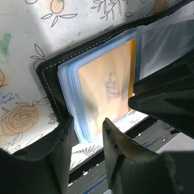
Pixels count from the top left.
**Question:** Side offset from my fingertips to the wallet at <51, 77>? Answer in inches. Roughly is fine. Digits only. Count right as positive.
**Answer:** -1

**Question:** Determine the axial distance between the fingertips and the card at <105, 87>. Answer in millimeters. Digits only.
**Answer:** 21

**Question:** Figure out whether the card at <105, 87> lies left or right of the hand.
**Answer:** right

